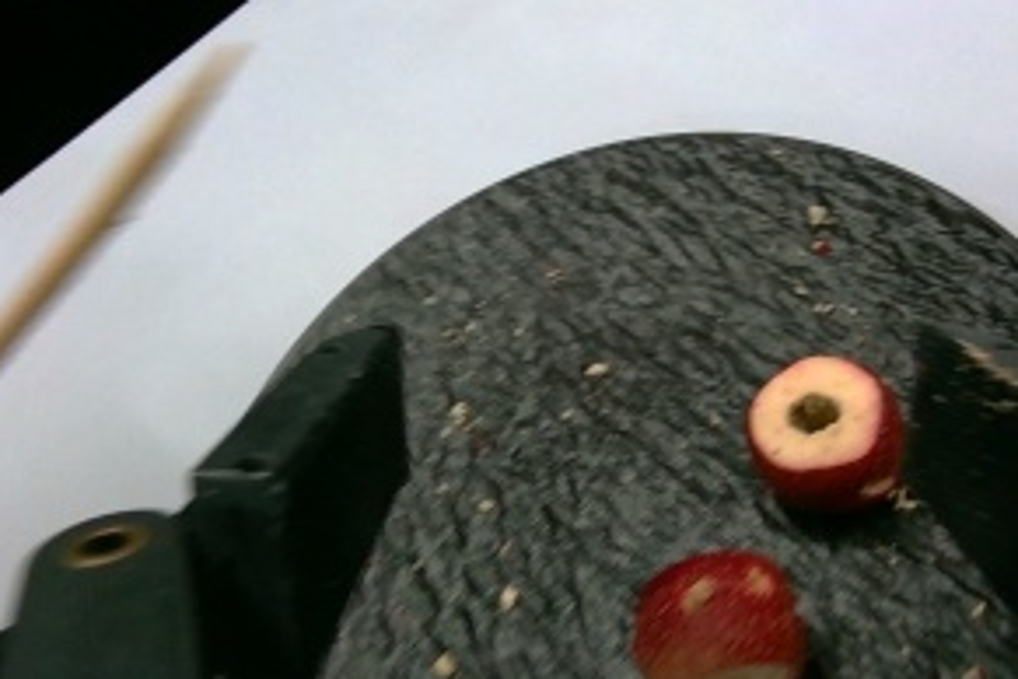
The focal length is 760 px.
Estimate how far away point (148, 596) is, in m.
0.06
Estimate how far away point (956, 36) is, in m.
0.24
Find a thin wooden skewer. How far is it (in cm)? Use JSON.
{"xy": [141, 159], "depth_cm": 37.4}
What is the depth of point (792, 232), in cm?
19.5
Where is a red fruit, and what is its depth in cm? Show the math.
Pixel: (718, 628)
Edge pixels: (638, 657), (793, 612)
Apparent span = √((793 − 638)² + (657 − 612)²) = 161 px
Actual span ≈ 2.7 cm
Distance from the camera = focal length × actual span ÷ apparent span = 760 × 2.7 ÷ 161 = 12.7 cm
